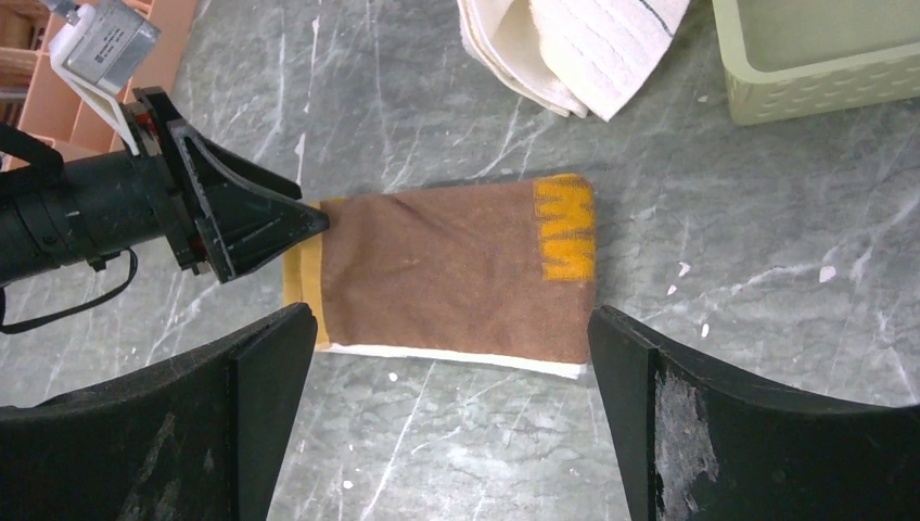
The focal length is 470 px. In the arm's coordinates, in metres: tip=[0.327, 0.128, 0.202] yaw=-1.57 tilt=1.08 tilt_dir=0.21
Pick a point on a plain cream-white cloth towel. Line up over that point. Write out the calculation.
Plain cream-white cloth towel: at (573, 51)
Going straight down, the gripper lands at: (554, 327)
Gap right in the image ≈ 0.020 m
Gap up in the image ≈ 0.183 m
Image right, in the arm's axes = (cos(yaw), sin(yaw)) = (cos(-1.57), sin(-1.57)) = (0.001, -1.000)
Image up, in the arm's axes = (-sin(yaw), cos(yaw)) = (1.000, 0.001)
Move = gap right × image right + gap up × image up = 0.020 × (0.001, -1.000) + 0.183 × (1.000, 0.001) = (0.183, -0.020) m
Target = tip + move = (0.327, 0.128) + (0.183, -0.020) = (0.510, 0.108) m
Distance to move = √(0.183² + (-0.020)²) = 0.184 m
Lined up before the move (within 0.02 m)? 0.184 ≥ 0.02, so no
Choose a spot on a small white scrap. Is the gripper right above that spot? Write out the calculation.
Small white scrap: at (829, 271)
Going straight down, the gripper lands at: (554, 327)
Gap right in the image ≈ 0.159 m
Gap up in the image ≈ 0.032 m
Image right, in the arm's axes = (cos(yaw), sin(yaw)) = (cos(-1.57), sin(-1.57)) = (0.001, -1.000)
Image up, in the arm's axes = (-sin(yaw), cos(yaw)) = (1.000, 0.001)
Move = gap right × image right + gap up × image up = 0.159 × (0.001, -1.000) + 0.032 × (1.000, 0.001) = (0.032, -0.159) m
Target = tip + move = (0.327, 0.128) + (0.032, -0.159) = (0.359, -0.031) m
Distance to move = √(0.032² + (-0.159)²) = 0.162 m
Lined up (within 0.02 m)? 0.162 ≥ 0.02, so no
